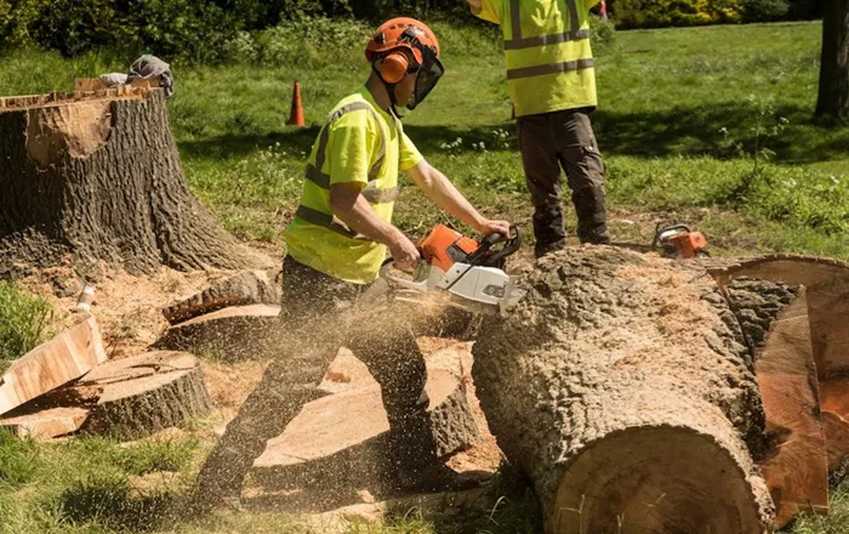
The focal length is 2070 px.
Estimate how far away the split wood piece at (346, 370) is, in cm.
1145.8
